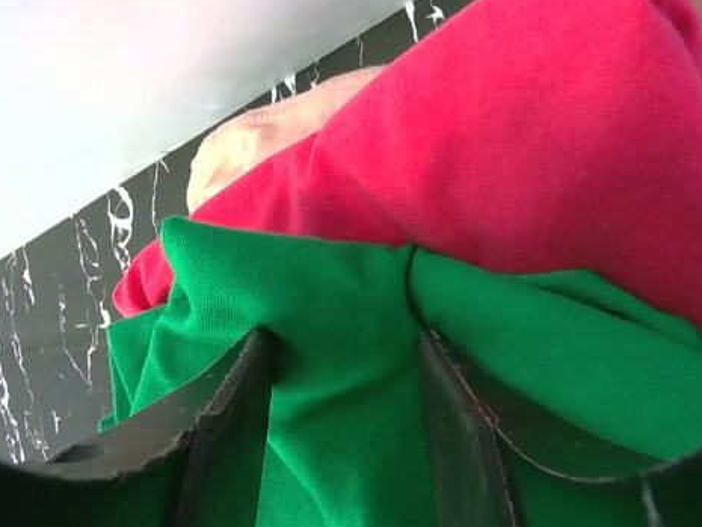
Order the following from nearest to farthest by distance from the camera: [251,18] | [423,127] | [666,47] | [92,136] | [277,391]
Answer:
1. [666,47]
2. [423,127]
3. [277,391]
4. [251,18]
5. [92,136]

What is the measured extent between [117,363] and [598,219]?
0.485 ft

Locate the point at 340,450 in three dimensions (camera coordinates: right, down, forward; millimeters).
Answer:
(-3, 46, 143)

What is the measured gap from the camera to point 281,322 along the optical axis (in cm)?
14.3

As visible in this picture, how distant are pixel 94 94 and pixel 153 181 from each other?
0.093 m

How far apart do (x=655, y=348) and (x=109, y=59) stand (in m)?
0.209

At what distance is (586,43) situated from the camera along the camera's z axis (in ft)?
0.348

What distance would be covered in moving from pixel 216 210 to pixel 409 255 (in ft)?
0.231

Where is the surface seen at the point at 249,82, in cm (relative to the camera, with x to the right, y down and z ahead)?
(-4.6, -8.2, 26.8)

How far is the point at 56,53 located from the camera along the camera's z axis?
0.688ft

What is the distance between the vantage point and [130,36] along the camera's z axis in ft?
0.693

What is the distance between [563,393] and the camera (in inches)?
4.56

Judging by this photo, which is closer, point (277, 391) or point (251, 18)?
point (277, 391)

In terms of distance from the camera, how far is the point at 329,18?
0.230m

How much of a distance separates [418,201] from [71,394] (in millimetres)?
359

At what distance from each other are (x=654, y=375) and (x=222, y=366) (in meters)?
0.082

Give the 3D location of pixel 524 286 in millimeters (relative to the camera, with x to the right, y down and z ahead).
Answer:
(36, 5, 123)

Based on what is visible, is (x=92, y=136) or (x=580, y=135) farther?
(x=92, y=136)

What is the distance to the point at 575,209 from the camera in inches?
4.46

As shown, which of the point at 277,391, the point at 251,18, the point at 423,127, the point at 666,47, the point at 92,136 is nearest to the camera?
the point at 666,47

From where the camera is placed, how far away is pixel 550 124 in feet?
0.366

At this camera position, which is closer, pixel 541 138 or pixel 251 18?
pixel 541 138

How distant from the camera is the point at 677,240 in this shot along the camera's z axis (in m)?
0.106
